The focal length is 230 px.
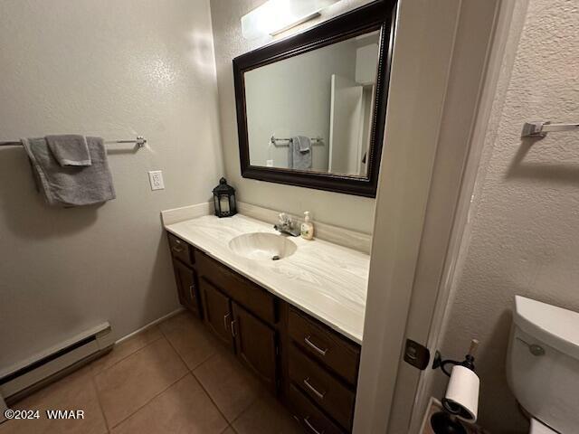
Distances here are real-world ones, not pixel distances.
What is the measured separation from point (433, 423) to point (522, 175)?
86cm

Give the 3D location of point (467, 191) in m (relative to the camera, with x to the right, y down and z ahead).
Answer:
(0.31, -0.05, 0.40)

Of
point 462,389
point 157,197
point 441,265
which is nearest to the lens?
point 441,265

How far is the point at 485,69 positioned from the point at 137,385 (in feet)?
6.36

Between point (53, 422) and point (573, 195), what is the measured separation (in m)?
2.40

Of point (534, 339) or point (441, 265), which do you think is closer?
point (441, 265)

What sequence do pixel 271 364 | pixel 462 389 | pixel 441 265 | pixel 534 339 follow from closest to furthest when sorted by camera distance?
1. pixel 441 265
2. pixel 462 389
3. pixel 534 339
4. pixel 271 364

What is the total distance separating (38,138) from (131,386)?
4.59 ft

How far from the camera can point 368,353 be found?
544 millimetres

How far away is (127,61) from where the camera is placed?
1.28m

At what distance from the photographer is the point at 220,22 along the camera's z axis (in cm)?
148

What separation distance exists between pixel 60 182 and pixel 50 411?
120 cm

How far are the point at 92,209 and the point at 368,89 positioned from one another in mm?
1606

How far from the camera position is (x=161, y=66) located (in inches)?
55.1

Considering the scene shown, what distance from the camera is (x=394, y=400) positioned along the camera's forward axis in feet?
1.75

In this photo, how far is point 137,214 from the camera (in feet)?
4.87

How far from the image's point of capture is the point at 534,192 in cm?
78

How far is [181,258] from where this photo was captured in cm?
153

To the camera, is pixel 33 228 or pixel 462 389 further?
pixel 33 228

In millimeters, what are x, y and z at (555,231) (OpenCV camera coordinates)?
(893, 47, 764)

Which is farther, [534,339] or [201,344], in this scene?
[201,344]

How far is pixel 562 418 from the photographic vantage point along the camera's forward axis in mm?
755

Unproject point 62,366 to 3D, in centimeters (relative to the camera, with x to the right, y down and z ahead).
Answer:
(-133, 88, 133)
